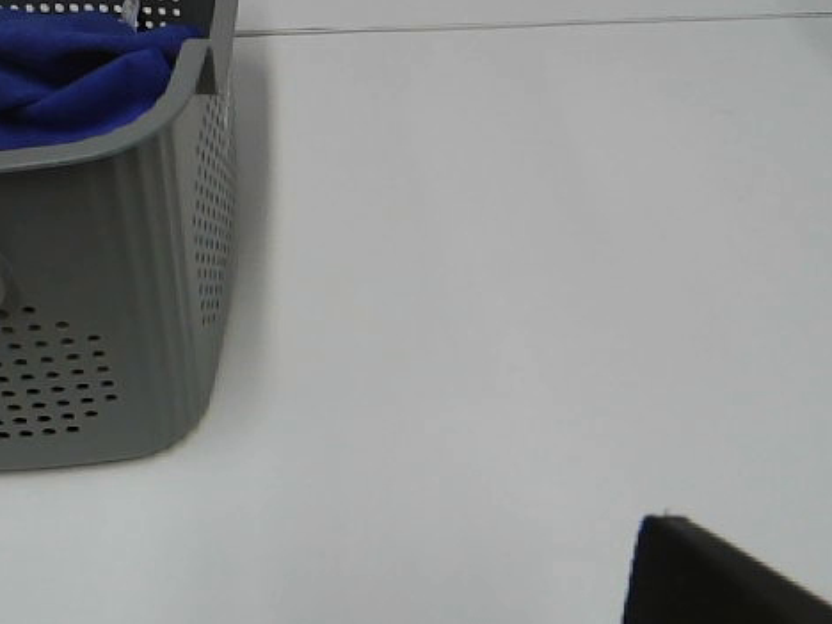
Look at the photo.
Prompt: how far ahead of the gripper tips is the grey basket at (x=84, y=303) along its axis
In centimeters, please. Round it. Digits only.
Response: 22

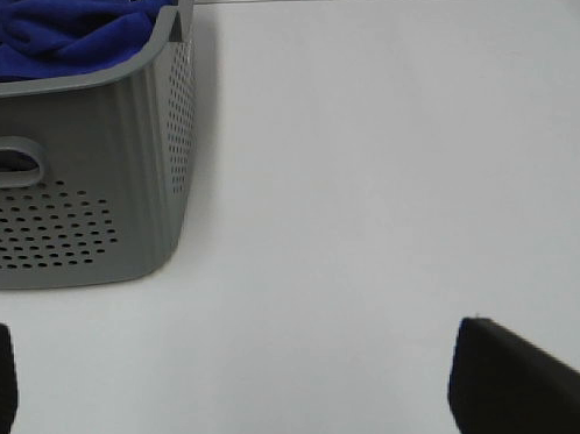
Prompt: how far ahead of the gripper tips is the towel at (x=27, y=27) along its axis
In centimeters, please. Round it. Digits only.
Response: 41

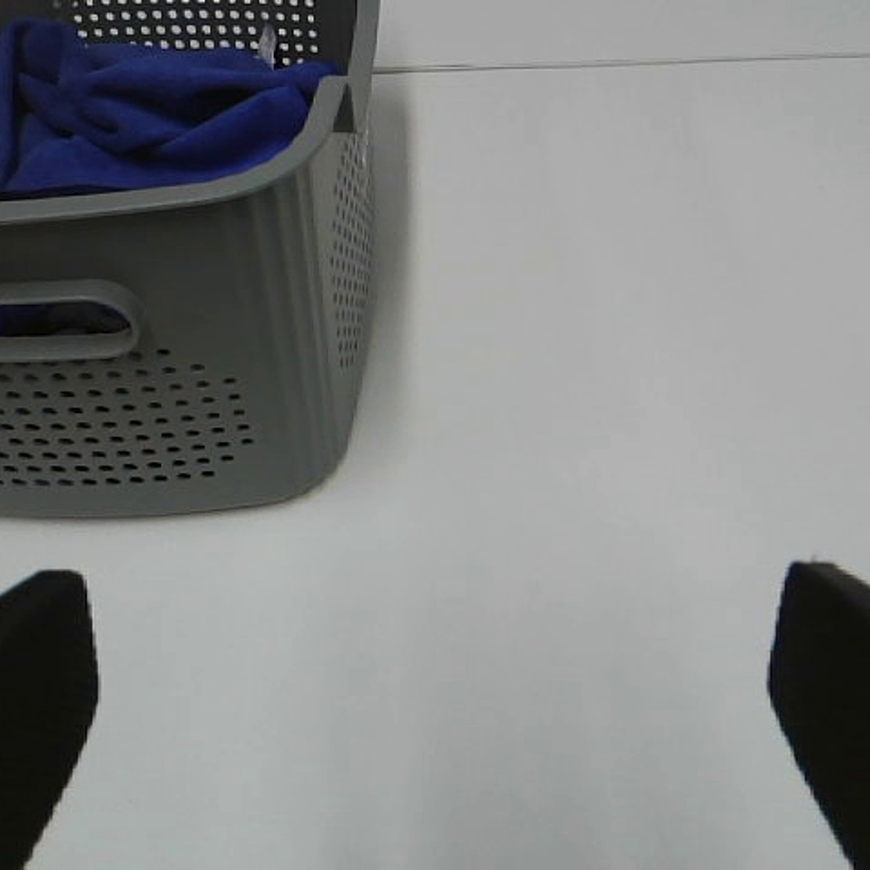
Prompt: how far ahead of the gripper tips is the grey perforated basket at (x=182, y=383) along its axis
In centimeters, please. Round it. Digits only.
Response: 23

